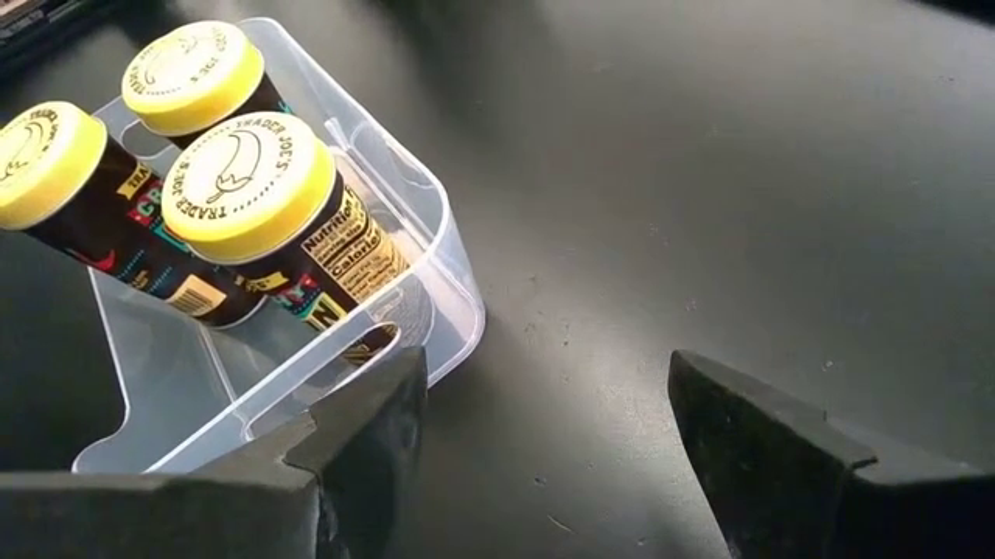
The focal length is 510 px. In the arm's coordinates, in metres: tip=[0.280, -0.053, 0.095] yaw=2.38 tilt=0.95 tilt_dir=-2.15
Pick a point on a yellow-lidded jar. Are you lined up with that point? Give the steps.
Yellow-lidded jar: pixel (265, 208)
Where the gripper would land if it went straight down: (598, 470)
Gap right in the image: about -0.075 m
Gap up in the image: about 0.048 m
Image right, in the arm's axes = (cos(yaw), sin(yaw)) = (cos(2.38), sin(2.38)) = (-0.724, 0.690)
Image up, in the arm's axes = (-sin(yaw), cos(yaw)) = (-0.690, -0.724)
Move = gap right * image right + gap up * image up = -0.075 * (-0.724, 0.690) + 0.048 * (-0.690, -0.724) = (0.021, -0.087) m
Goal = tip + move = (0.280, -0.053) + (0.021, -0.087) = (0.301, -0.140) m
Distance to move = sqrt(0.021^2 + (-0.087)^2) = 0.089 m
Lined up (within 0.02 m)? 0.089 >= 0.02, so no
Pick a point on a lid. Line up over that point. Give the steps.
Lid: pixel (192, 78)
Where the gripper would land if it went straight down: (598, 470)
Gap right in the image: about -0.119 m
Gap up in the image: about 0.112 m
Image right, in the arm's axes = (cos(yaw), sin(yaw)) = (cos(2.38), sin(2.38)) = (-0.724, 0.690)
Image up, in the arm's axes = (-sin(yaw), cos(yaw)) = (-0.690, -0.724)
Move = gap right * image right + gap up * image up = -0.119 * (-0.724, 0.690) + 0.112 * (-0.690, -0.724) = (0.009, -0.163) m
Goal = tip + move = (0.280, -0.053) + (0.009, -0.163) = (0.289, -0.216) m
Distance to move = sqrt(0.009^2 + (-0.163)^2) = 0.163 m
Lined up before moving (within 0.02 m)? 0.163 >= 0.02, so no
